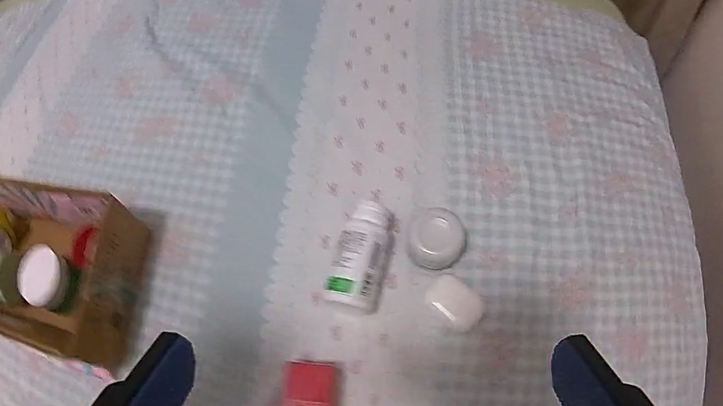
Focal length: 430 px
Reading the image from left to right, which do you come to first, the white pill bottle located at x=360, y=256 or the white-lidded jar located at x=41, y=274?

the white-lidded jar

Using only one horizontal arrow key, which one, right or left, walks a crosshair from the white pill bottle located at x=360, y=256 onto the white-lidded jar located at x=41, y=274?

left

